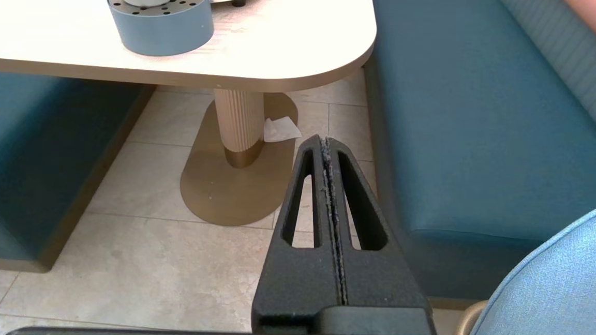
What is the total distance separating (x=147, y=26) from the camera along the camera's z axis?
360mm

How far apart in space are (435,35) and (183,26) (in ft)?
2.926

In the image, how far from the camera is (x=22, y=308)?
0.892m

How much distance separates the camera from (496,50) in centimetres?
97.2

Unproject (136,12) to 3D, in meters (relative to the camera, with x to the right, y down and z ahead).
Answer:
(-0.185, -0.176, 0.367)

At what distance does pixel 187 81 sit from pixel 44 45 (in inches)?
7.55

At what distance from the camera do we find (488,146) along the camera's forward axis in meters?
0.725

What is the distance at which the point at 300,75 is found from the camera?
375 mm

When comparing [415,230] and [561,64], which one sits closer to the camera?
[415,230]

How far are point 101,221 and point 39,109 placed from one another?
1.320 feet

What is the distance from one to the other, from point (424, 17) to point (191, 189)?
0.992m

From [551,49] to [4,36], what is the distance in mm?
1304

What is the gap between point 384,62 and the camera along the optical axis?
966 mm

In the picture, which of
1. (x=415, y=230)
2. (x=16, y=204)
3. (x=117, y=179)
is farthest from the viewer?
(x=117, y=179)

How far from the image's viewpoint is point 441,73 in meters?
0.900

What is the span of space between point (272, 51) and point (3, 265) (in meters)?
1.049

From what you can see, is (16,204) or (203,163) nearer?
(16,204)

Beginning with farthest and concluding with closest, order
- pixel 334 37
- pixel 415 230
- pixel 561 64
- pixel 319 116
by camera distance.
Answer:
pixel 319 116 → pixel 561 64 → pixel 415 230 → pixel 334 37

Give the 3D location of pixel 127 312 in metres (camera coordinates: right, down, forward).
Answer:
(-0.473, 0.400, 0.898)

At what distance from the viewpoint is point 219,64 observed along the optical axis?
0.382 m

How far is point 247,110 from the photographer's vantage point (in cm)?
107.2

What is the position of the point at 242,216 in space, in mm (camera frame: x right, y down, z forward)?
(-189, 166, 1105)

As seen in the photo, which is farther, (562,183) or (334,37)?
(562,183)
